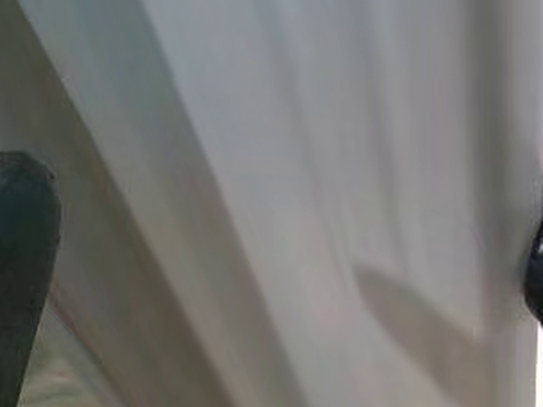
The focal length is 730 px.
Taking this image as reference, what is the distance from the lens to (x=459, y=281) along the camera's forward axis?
0.382 feet

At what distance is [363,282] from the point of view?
4.86 inches

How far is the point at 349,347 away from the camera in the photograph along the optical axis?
0.457ft

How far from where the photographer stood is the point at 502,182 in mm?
108

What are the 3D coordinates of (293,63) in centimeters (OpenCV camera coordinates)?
(0.3, -2.0, 10.0)

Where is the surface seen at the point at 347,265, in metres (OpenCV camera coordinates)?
(0.013, 0.010, 0.121)

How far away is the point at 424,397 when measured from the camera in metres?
0.14

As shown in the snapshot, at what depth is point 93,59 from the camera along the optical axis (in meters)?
0.10

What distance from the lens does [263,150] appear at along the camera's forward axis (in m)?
0.11

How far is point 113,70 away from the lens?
0.342 ft

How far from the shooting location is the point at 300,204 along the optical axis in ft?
0.38

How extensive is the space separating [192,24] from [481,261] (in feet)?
0.19

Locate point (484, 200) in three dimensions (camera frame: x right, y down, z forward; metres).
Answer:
(0.032, -0.001, 0.110)
